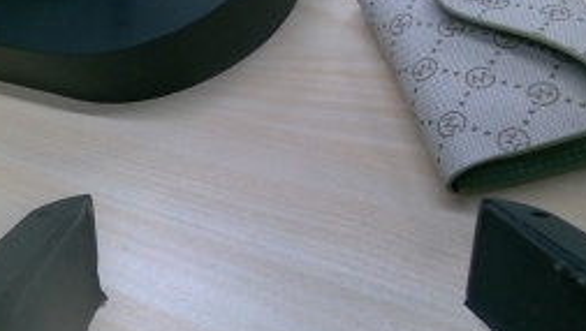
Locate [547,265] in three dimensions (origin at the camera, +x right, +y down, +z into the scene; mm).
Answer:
(38, 15, 79)

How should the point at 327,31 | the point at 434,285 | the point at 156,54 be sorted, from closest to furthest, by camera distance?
the point at 434,285 < the point at 156,54 < the point at 327,31

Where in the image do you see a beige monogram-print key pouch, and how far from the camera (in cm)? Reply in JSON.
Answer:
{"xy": [517, 59], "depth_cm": 16.7}

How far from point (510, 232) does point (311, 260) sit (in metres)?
0.081

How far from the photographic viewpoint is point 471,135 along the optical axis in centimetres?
15.6

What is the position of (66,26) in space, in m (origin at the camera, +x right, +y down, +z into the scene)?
(-0.121, -0.074, 0.260)

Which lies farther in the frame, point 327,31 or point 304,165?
point 327,31

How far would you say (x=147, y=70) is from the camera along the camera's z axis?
0.204 meters

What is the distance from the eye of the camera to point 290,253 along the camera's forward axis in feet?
0.535

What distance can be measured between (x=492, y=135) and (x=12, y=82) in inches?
8.57

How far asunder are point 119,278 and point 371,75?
0.402 feet

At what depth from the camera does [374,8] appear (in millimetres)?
202

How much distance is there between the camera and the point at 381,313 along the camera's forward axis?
0.484 ft

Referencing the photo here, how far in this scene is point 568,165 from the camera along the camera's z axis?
0.162 m

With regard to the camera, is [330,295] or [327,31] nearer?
[330,295]

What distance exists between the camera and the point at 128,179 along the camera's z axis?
192 mm

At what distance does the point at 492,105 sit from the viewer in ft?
0.525

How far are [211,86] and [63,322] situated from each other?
150 mm
